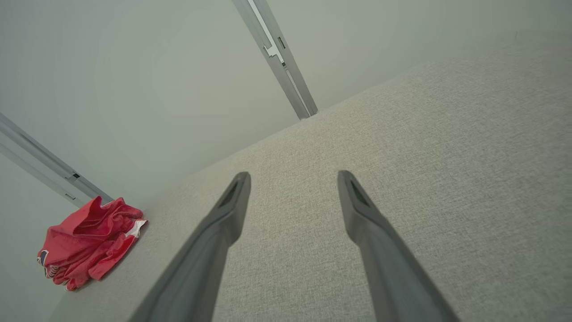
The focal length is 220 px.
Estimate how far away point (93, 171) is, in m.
0.93
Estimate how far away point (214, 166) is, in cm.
51.7
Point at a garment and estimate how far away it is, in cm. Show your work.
Position in the image: (86, 242)
Opposite edges: (73, 212), (111, 270)
Apparent size = √((111 − 73)² + (270 − 212)²) = 69 px
Physical size ≈ 12.9 cm
Distance = focal length × physical size ÷ apparent size = 220 × 12.9 ÷ 69 = 41.1 cm
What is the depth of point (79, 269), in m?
0.39
